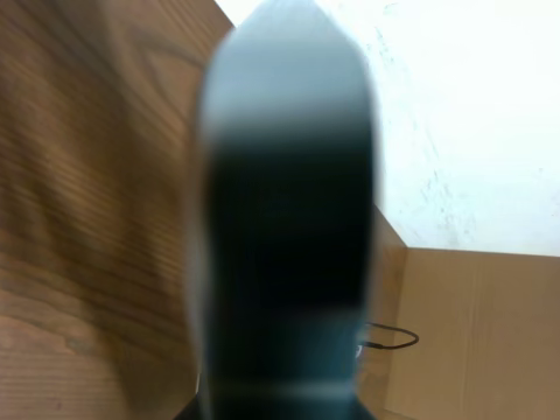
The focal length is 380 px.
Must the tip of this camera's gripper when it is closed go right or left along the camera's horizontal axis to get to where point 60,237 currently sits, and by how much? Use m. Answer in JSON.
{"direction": "left", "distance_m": 0.154}

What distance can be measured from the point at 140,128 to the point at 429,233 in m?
0.778

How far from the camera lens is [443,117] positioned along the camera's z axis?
1.649 feet

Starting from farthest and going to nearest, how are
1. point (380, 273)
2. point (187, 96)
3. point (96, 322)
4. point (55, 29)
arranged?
1. point (380, 273)
2. point (187, 96)
3. point (96, 322)
4. point (55, 29)

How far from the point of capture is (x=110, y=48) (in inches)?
11.49

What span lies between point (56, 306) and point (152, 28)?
0.779 ft

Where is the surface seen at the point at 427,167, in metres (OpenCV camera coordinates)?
(0.244, -0.070, 0.630)

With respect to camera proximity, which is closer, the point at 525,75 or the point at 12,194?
the point at 12,194

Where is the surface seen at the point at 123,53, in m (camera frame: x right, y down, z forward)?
(-0.126, -0.126, 0.301)

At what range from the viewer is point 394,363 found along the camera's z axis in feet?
3.102

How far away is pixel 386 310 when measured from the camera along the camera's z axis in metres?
0.914

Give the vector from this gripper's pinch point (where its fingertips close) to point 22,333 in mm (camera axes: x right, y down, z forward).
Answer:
(-169, 48, 153)

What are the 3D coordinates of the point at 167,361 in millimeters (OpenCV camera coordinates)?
(-106, 142, 353)

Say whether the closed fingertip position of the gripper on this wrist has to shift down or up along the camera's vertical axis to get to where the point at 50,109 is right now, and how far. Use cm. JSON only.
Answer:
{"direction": "up", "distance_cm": 10.3}

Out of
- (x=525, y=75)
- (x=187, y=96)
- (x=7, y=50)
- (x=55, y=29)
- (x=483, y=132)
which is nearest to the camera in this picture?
(x=7, y=50)

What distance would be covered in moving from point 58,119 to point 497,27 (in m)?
0.393

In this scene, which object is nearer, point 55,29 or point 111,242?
point 55,29

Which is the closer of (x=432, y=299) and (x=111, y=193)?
(x=111, y=193)

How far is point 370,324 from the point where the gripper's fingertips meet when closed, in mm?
781

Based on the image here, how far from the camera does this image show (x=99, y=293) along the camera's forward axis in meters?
0.293

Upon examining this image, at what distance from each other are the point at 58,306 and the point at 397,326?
2.883 feet

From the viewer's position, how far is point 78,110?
273mm

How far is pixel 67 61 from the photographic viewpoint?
0.264 metres

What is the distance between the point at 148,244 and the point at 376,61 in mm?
319

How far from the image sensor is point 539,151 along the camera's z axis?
0.527m

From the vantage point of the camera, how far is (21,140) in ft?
0.795

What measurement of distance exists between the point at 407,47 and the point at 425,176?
0.999 feet
